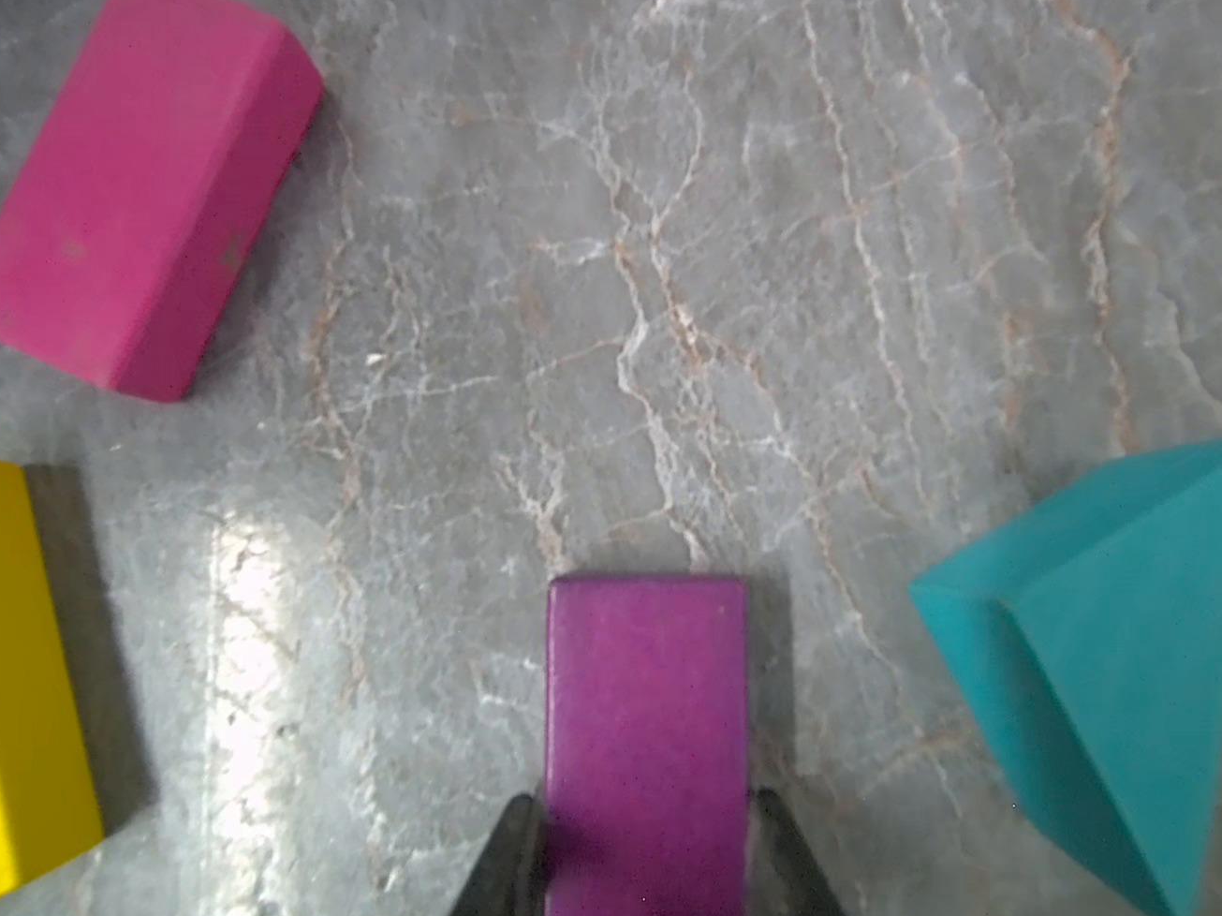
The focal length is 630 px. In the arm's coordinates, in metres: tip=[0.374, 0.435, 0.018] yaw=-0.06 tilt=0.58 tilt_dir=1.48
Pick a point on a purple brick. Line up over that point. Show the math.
Purple brick: at (643, 685)
Going straight down, the gripper lands at: (645, 824)
Offset right in the image ≈ 0.000 m
Offset up in the image ≈ 0.021 m
Image right, in the arm's axes = (cos(yaw), sin(yaw)) = (cos(-0.06), sin(-0.06)) = (0.998, -0.060)
Image up, in the arm's axes = (-sin(yaw), cos(yaw)) = (0.060, 0.998)
Move = offset right · image right + offset up · image up = 0.000 · (0.998, -0.060) + 0.021 · (0.060, 0.998) = (0.001, 0.021) m
Goal = tip + move = (0.374, 0.435) + (0.001, 0.021) = (0.375, 0.456) m
Distance to move = √(0.001² + 0.021²) = 0.021 m
Lined up before the move (within 0.02 m)? 0.021 ≥ 0.02, so no
